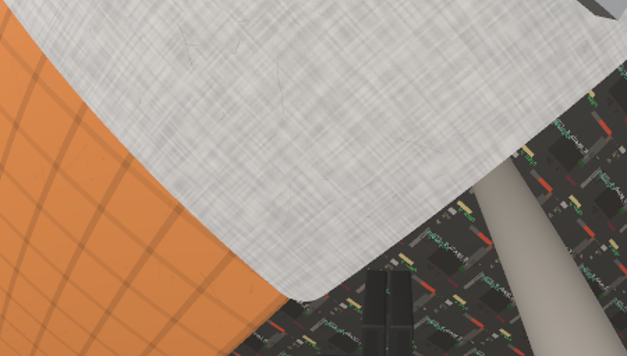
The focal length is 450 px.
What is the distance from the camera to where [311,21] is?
13.8cm

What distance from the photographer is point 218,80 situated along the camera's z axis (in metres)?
0.150

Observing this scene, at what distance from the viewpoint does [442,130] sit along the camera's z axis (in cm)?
14.5

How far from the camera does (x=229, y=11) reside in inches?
5.52

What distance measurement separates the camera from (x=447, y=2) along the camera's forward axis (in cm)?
12.8

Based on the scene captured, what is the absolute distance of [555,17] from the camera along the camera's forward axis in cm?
12.3

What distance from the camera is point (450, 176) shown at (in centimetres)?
15.2

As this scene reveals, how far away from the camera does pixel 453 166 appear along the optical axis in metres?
0.150
